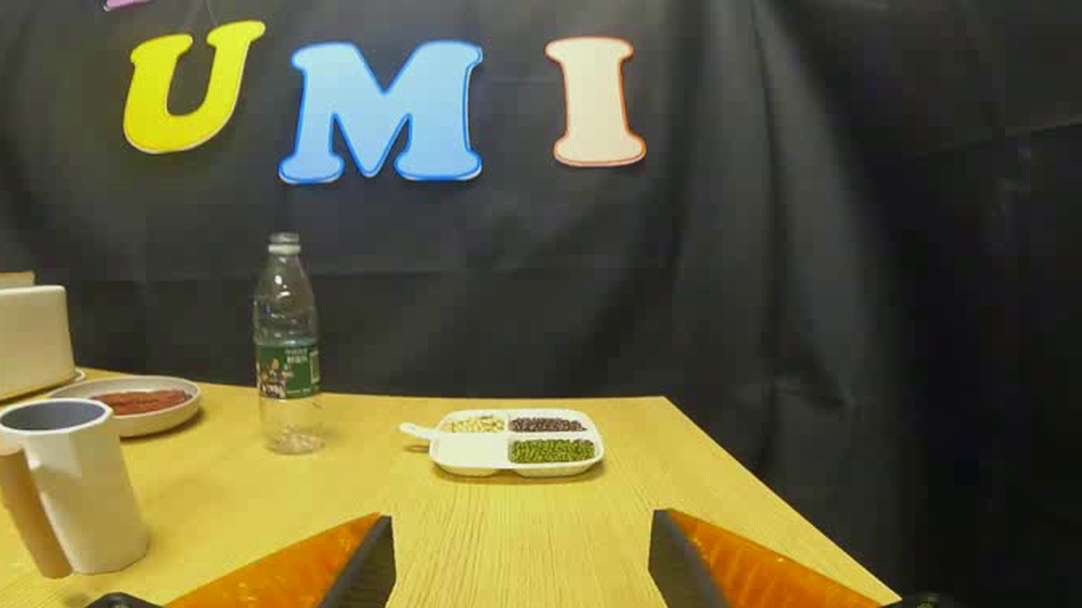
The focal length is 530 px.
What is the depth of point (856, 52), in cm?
66.8
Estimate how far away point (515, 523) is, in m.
0.325
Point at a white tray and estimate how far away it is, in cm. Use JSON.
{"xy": [472, 456], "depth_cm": 41.5}
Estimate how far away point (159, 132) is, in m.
0.758
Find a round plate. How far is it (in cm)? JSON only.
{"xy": [137, 424], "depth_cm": 40.8}
